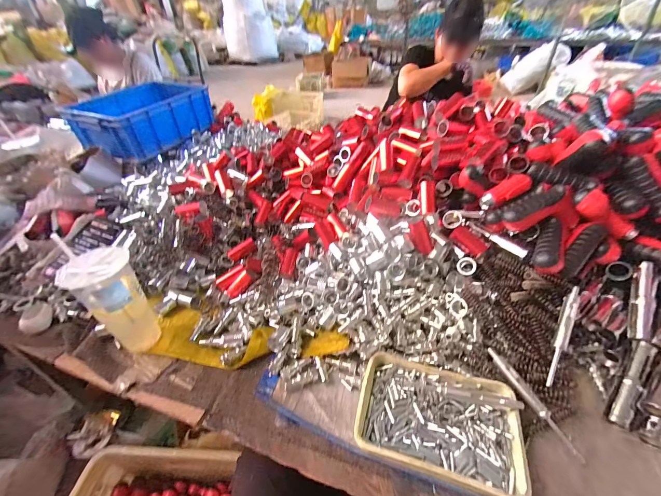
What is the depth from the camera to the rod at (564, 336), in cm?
43.8
